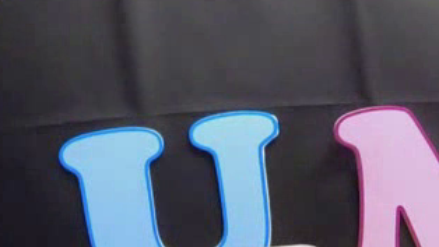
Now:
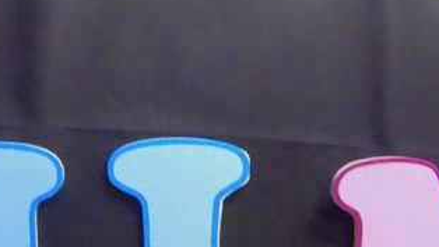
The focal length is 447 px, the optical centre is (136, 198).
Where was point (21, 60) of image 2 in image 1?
[125, 75]
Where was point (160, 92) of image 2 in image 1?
[215, 85]
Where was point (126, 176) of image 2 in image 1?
[202, 139]
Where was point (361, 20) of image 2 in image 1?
[341, 17]
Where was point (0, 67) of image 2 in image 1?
[112, 81]
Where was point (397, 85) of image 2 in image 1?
[373, 58]
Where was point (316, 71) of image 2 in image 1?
[314, 58]
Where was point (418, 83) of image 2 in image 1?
[389, 54]
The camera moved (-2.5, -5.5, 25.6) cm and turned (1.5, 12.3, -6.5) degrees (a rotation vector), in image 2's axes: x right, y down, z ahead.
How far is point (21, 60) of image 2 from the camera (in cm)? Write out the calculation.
Same point in image 1: (125, 75)
Lens distortion: too large to triangulate
Estimated depth ≈ 42.3 cm
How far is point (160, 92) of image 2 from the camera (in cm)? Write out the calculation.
Same point in image 1: (215, 85)
Lens distortion: too large to triangulate
Estimated depth ≈ 42.8 cm
